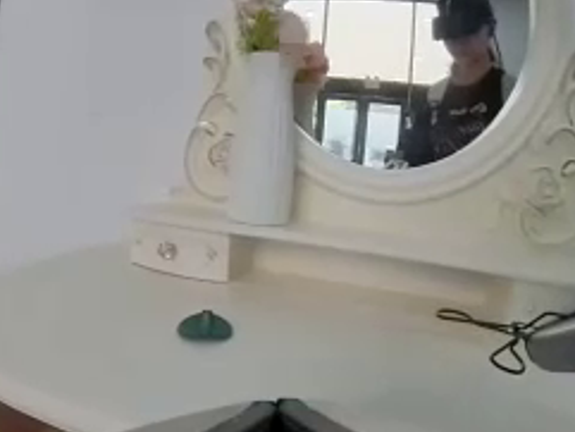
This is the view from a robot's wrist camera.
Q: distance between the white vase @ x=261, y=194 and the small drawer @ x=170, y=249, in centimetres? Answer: ~15.7 cm
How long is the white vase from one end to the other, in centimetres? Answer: ~23.7 cm
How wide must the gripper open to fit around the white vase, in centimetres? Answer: ~8.4 cm
